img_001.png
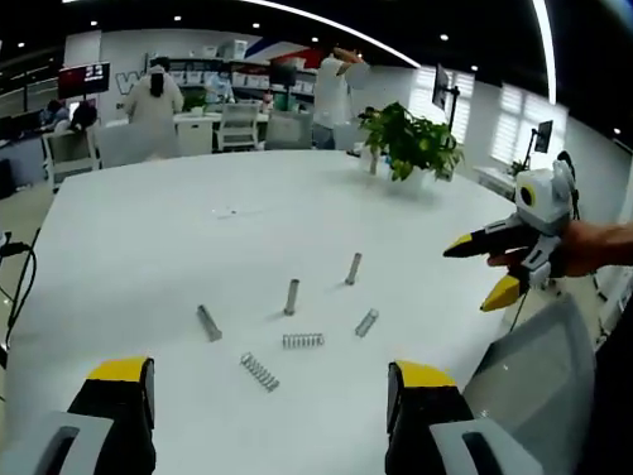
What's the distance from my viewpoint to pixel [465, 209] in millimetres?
approx. 1032 millimetres
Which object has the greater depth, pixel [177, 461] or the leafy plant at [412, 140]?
the leafy plant at [412, 140]
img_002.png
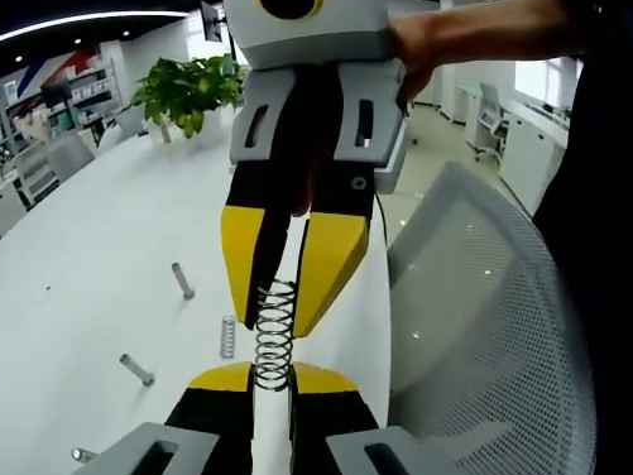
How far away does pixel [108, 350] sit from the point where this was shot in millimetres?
approx. 242 millimetres
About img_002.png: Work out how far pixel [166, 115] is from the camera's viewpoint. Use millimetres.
approx. 780 millimetres
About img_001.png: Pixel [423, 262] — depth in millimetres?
approx. 568 millimetres
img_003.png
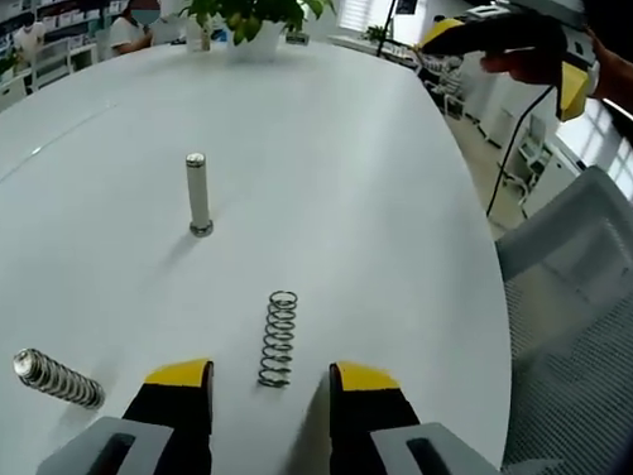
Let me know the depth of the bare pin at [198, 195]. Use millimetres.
approx. 150 millimetres
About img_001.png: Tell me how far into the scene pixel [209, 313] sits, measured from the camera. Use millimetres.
approx. 326 millimetres
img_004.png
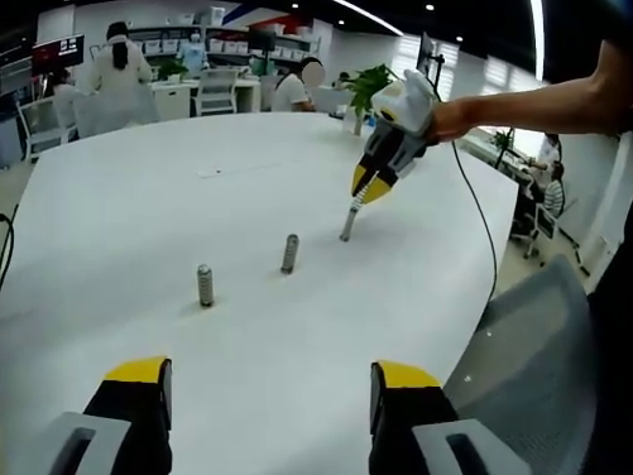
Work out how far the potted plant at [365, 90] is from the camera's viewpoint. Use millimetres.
approx. 837 millimetres
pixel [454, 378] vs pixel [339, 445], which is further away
pixel [454, 378]
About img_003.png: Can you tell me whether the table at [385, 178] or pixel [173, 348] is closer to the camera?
pixel [173, 348]
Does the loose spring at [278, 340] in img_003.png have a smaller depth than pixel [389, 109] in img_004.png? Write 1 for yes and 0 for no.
1
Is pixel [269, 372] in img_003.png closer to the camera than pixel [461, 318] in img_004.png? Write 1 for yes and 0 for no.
1
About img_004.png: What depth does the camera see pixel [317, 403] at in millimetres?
approx. 220 millimetres
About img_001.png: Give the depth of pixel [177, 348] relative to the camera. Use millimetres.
approx. 272 millimetres
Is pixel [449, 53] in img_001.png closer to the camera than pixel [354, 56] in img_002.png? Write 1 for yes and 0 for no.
0
